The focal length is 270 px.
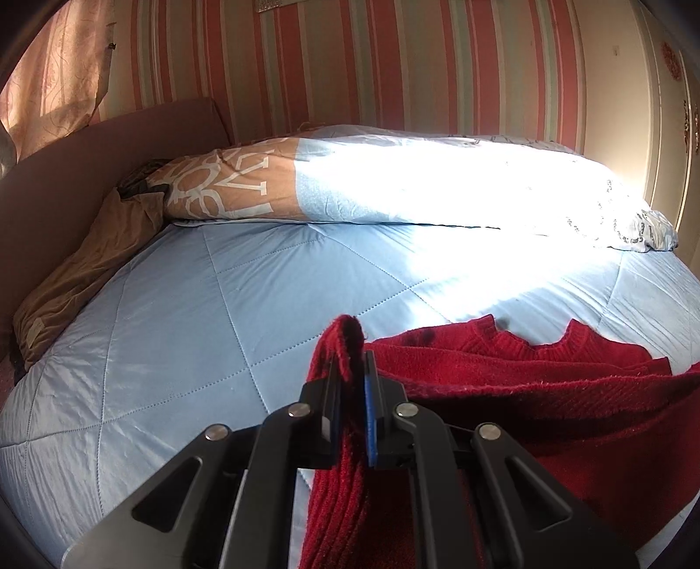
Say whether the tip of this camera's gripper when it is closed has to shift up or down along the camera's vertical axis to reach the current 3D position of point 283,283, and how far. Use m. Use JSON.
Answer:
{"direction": "up", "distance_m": 0.043}

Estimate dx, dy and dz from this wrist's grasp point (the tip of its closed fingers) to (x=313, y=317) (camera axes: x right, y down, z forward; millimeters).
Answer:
(-51, 4, 231)

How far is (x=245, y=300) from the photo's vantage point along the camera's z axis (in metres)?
0.403

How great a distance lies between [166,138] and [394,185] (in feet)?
3.976

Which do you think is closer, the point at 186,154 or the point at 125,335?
the point at 125,335

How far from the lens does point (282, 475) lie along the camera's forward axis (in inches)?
2.01

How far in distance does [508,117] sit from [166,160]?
1.700 metres

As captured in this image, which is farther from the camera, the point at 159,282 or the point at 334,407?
the point at 159,282

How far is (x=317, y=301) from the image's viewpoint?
1.270ft

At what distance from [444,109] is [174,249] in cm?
136.9

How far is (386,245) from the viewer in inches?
19.61

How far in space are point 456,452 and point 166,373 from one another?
14.23 inches

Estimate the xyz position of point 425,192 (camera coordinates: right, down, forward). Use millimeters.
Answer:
(154, -197, 518)

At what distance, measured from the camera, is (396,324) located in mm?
335

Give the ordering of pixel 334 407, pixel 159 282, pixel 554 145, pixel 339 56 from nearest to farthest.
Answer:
pixel 334 407 → pixel 159 282 → pixel 554 145 → pixel 339 56

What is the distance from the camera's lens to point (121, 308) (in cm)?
40.7

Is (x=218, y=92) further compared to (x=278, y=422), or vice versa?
(x=218, y=92)

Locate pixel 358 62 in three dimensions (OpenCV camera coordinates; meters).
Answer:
(0.040, -1.180, 1.045)

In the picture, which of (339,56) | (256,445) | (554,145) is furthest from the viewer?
(339,56)

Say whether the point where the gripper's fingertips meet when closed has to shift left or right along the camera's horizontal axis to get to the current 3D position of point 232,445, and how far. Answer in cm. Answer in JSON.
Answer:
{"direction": "left", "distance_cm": 3.4}

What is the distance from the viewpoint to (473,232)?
20.45 inches

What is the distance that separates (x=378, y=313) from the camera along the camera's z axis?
1.166 feet

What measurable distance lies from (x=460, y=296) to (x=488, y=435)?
325 mm

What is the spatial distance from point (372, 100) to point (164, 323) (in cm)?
138.7

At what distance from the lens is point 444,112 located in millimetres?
1129

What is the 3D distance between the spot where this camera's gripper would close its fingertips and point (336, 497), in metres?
0.072

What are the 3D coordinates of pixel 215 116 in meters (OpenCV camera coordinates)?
(-0.849, -1.076, 1.274)
